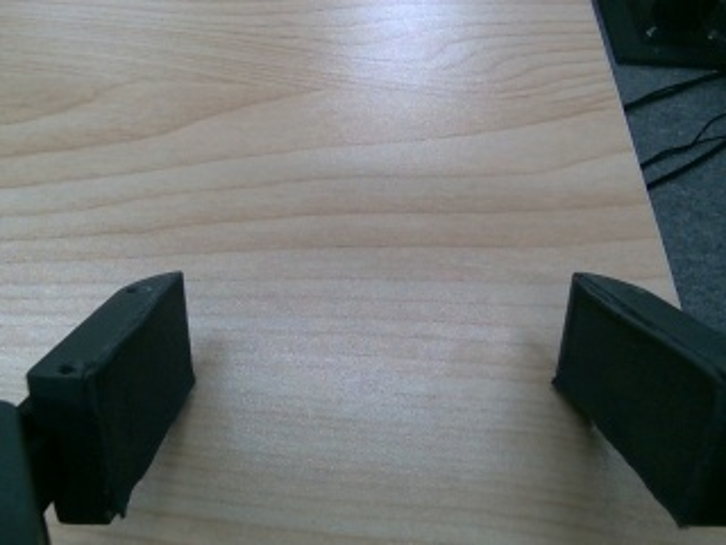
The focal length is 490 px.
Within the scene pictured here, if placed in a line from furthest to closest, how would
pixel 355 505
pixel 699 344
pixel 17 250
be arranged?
pixel 17 250 → pixel 355 505 → pixel 699 344

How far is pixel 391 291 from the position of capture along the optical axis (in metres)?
0.113

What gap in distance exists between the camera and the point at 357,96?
0.464 feet

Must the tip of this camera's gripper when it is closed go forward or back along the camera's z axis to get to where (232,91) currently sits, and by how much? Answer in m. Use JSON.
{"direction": "forward", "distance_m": 0.028}

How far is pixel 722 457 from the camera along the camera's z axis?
6.3 centimetres

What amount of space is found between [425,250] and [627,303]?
0.049m

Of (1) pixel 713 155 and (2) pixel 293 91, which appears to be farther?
(1) pixel 713 155

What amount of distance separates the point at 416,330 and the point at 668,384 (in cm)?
5.0

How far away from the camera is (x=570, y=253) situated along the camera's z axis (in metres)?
0.120

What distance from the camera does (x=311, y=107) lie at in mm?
139

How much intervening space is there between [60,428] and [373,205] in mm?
84

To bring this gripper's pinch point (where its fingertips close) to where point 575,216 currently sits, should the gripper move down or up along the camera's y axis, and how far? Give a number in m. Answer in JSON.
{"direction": "up", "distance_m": 0.020}

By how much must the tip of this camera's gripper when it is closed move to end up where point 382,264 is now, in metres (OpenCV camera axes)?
(0.002, -0.008, 0.003)

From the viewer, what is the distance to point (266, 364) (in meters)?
0.103

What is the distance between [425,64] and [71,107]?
10.4 cm

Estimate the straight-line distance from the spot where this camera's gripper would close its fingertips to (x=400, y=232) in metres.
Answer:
0.019

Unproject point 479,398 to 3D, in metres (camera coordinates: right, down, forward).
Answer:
(0.024, 0.026, 0.102)

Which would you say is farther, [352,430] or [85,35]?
[85,35]

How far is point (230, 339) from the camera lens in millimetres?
105

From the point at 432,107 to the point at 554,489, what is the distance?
10.0cm

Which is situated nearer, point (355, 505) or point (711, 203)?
point (355, 505)

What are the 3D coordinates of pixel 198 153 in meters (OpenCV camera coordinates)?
(-0.044, -0.032, 0.129)

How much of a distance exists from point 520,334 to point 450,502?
38mm

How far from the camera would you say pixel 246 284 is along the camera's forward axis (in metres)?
0.111

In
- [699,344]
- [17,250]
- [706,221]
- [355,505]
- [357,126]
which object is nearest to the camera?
[699,344]

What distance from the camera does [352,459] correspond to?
0.311 feet

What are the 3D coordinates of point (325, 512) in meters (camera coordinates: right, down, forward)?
(-0.007, 0.044, 0.090)
